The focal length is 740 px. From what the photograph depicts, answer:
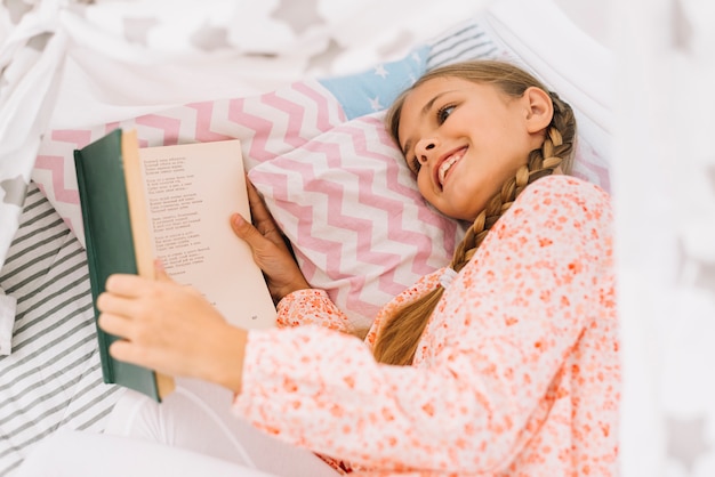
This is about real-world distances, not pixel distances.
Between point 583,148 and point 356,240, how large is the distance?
1.30ft

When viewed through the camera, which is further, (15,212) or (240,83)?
(240,83)

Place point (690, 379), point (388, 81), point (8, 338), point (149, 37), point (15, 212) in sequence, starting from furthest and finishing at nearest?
1. point (388, 81)
2. point (8, 338)
3. point (15, 212)
4. point (149, 37)
5. point (690, 379)

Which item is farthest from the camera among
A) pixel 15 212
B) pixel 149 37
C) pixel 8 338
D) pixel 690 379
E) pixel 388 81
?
pixel 388 81

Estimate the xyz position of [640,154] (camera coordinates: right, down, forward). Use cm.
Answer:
(22, -7, 58)

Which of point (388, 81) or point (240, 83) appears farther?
point (388, 81)

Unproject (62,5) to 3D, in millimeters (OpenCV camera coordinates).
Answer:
(-311, -246, 783)

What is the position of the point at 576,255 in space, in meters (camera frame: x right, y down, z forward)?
(0.24, 0.02, 0.82)

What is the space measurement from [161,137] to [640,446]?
0.83m

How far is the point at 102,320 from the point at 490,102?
664mm

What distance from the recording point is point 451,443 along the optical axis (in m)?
0.71

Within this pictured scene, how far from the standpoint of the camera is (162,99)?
3.57ft

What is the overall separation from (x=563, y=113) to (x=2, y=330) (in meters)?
0.88

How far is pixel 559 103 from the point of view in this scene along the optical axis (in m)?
1.15

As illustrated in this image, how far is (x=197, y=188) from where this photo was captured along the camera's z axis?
3.84 ft

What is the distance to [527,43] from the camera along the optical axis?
129cm

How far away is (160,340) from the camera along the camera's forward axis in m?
0.68

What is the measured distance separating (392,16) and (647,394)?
398 millimetres

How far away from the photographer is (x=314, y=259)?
1224 mm

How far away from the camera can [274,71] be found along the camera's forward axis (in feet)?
2.39

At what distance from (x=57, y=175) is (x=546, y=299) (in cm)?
76

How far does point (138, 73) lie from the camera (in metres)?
1.02

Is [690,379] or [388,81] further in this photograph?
[388,81]
